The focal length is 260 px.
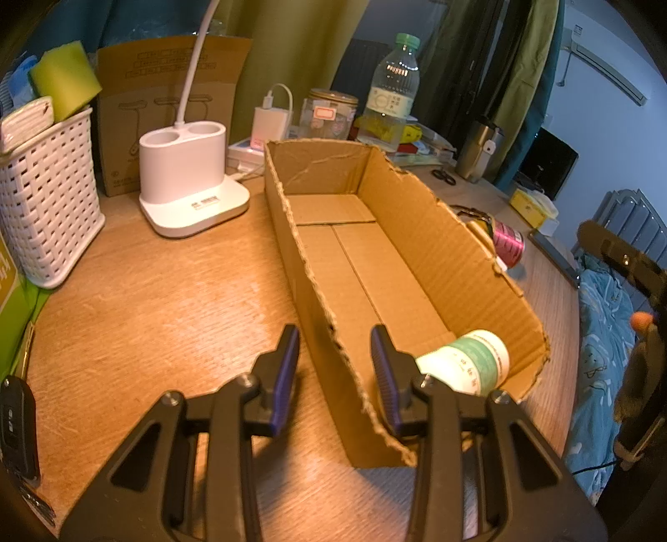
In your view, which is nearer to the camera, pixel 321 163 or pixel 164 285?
pixel 164 285

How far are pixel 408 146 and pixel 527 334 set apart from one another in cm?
47.0

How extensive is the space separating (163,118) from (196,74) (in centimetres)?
5.7

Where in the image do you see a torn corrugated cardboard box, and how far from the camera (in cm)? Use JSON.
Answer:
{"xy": [400, 267], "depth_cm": 22.4}

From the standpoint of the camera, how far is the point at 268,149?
0.193 m

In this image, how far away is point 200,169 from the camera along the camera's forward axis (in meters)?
0.206

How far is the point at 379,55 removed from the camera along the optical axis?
0.495 metres

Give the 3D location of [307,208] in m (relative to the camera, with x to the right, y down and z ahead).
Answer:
(-0.023, -0.062, 0.254)

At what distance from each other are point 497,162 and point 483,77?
42.5 cm

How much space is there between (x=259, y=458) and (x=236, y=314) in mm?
91

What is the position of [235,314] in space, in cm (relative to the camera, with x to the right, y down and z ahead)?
(-6.2, 2.9, 15.6)

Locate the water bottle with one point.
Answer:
(392, 92)

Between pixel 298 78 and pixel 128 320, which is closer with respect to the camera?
pixel 128 320

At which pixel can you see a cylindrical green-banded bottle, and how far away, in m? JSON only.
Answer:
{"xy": [471, 367], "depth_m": 0.108}

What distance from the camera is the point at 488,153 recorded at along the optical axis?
0.454m

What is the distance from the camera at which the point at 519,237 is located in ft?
0.823

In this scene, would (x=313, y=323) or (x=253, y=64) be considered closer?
(x=313, y=323)

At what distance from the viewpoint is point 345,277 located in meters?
0.202

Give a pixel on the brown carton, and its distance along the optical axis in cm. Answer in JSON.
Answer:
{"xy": [167, 84], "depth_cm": 16.1}

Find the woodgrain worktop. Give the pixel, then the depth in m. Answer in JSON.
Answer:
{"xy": [167, 300], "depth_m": 0.147}

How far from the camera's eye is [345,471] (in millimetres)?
103

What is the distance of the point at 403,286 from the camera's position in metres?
0.209
